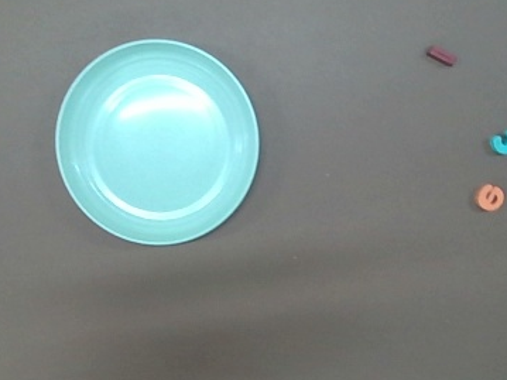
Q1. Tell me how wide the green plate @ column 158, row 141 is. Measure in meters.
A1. 0.201 meters

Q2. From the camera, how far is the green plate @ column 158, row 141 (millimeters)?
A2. 549 millimeters

